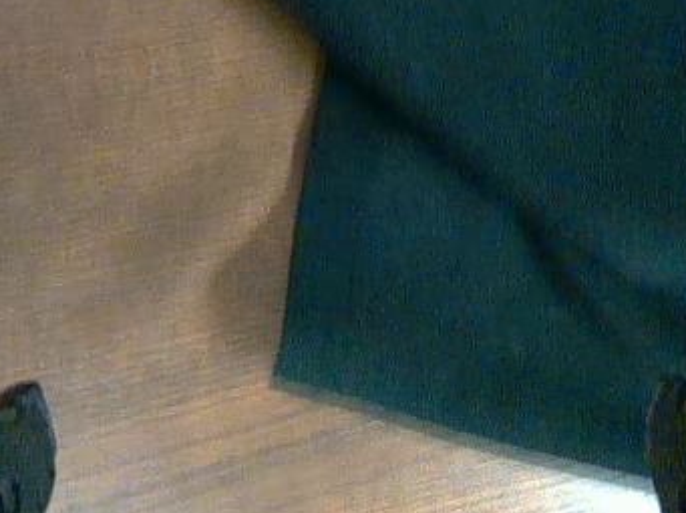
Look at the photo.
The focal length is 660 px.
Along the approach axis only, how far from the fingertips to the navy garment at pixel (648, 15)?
approx. 4.4 in
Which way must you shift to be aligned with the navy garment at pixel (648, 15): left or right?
right
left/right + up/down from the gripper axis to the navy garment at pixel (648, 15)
right 3.2 in, up 1.4 in
